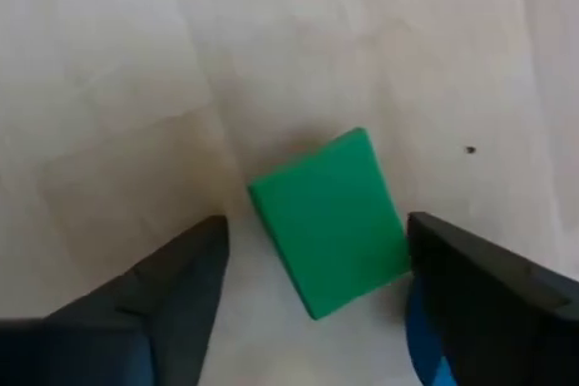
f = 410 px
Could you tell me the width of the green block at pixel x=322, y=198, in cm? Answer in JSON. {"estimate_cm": 2.8}
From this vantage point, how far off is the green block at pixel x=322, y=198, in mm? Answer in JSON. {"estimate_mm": 90}
